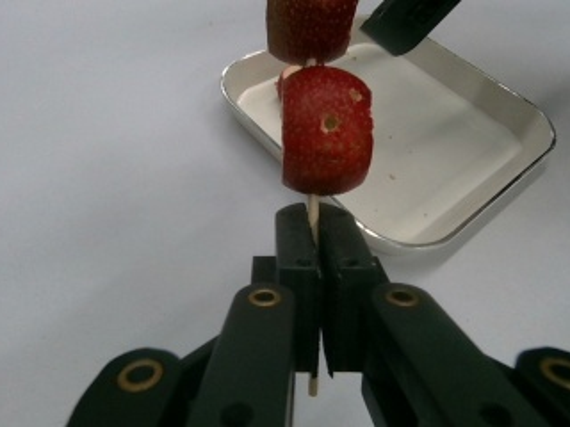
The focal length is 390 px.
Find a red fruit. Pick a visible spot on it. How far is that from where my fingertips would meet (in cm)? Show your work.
Where the fingertips would meet: pixel (304, 239), depth ≈ 11.4 cm
Red fruit: pixel (326, 120), depth ≈ 8.4 cm
Forward = object depth − fingertip depth = 8.4 − 11.4 = -3.0 cm
Right of the fingertips ≈ 0.3 cm
Down from the fingertips ≈ -2.8 cm
Total distance = √(forward² + right² + down²) = √((-3.0)² + 0.3² + (-2.8)²) = 4.1 cm
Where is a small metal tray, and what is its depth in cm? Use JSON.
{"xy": [464, 136], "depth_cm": 22.9}
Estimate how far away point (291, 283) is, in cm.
7.8
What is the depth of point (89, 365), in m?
0.140
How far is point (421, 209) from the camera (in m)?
0.194
